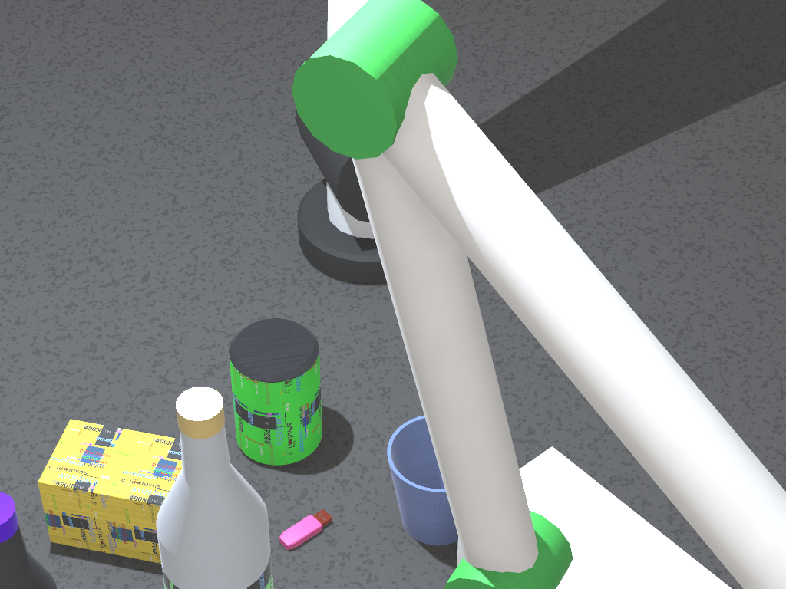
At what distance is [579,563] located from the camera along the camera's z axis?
1.254 metres

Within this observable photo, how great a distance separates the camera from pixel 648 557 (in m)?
1.259

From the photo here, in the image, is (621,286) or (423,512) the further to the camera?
(621,286)

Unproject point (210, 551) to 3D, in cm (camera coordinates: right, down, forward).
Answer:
(-12.1, 17.0, 110.8)

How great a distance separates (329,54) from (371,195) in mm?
95

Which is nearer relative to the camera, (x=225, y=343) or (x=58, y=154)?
(x=225, y=343)

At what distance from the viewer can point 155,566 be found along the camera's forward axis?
1.342 metres

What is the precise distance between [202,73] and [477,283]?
44.9cm

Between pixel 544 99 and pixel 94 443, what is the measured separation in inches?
27.62

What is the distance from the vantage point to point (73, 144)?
5.730 ft

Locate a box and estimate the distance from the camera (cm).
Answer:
(108,488), 130.3 cm

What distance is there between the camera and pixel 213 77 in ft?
6.023

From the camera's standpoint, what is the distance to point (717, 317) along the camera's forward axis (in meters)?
1.558

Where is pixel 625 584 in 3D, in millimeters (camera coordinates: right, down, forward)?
(173, 215, 1240)

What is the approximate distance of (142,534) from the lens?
4.342ft

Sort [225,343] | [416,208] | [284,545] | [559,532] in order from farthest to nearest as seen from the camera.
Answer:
[225,343]
[284,545]
[559,532]
[416,208]

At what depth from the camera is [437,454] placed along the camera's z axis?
3.381ft

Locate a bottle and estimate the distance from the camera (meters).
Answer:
(211, 508), 1.098 meters

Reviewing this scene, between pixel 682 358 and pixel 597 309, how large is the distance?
69.7 cm
